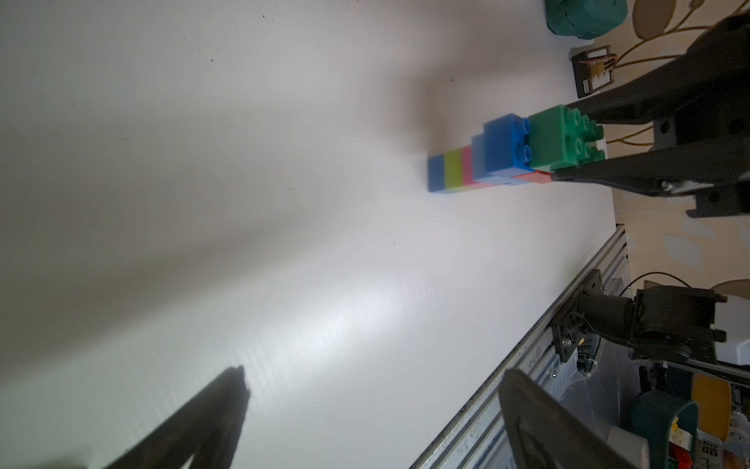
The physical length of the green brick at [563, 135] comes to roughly 5.2 cm.
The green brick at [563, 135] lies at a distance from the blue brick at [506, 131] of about 3.2 cm.
